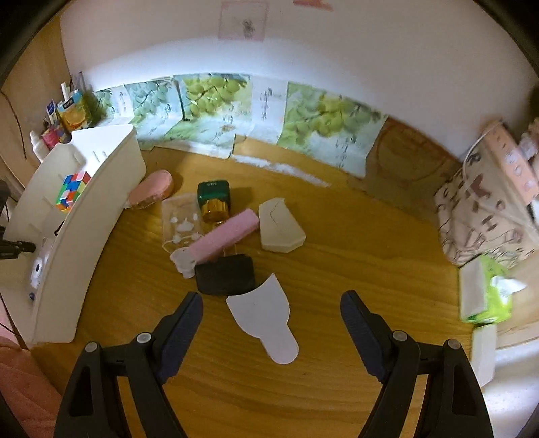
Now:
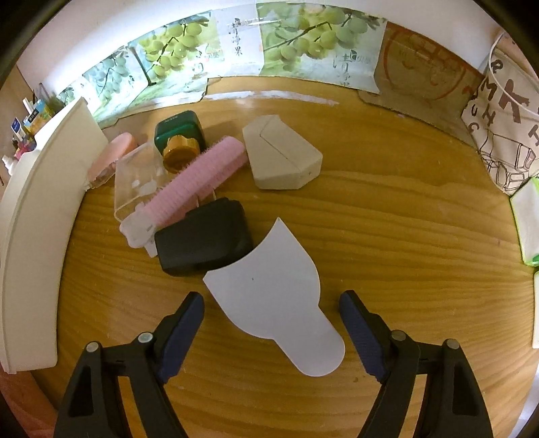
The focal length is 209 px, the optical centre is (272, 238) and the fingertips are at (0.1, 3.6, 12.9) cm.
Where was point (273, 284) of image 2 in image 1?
[264, 308]
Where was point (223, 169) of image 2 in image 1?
[243, 232]
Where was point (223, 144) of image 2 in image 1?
[245, 214]
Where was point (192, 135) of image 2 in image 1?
[224, 200]
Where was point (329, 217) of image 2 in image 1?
[303, 274]
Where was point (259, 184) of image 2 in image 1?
[263, 247]
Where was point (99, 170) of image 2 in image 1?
[142, 198]
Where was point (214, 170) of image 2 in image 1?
[237, 232]
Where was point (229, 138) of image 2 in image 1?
[249, 210]
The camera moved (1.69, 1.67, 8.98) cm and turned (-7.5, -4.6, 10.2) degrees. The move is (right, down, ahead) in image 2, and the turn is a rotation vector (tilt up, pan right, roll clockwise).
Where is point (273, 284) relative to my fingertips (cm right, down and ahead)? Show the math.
Same point in image 1: (264, 308)
Lens distortion: small
Without the rotation = (264, 308) rotated by (7.5, 4.6, -10.2) degrees = (290, 278)
Disparity in x = 290 - 273 = 17 px
Pixels from centre = 290 - 272 = 18 px
Depth = (focal length * move right - pixels from centre * move ahead) / disparity = (209 * 1.69 - 18 * 8.98) / 17 = (353.21 - 161.64) / 17 = 191.57 / 17 = 11.3 cm
Right of the camera = (x - centre x) * depth / focal length = (273 - 272) * 11.3 / 209 = 0.1 cm
Down from the camera = (y - centre y) * depth / focal length = (284 - 238) * 11.3 / 209 = 2.5 cm
From the fingertips = (right, down, depth) - fingertips = (0.1, 2.5, 11.3) - (0.1, 3.6, 12.9) = (0.0, -1.1, -1.6) cm
Between the fingers? maybe
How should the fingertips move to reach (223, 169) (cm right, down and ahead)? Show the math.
Same point in image 1: (243, 232)
Lens distortion: too large to triangulate
Depth by eye ~ 13.7 cm
Right of the camera ~ -3.4 cm
Down from the camera ~ -4.8 cm
From the fingertips = (right, down, depth) - fingertips = (-3.4, -4.8, 13.7) - (0.1, 3.6, 12.9) = (-3.5, -8.4, 0.8) cm
Between the fingers? no
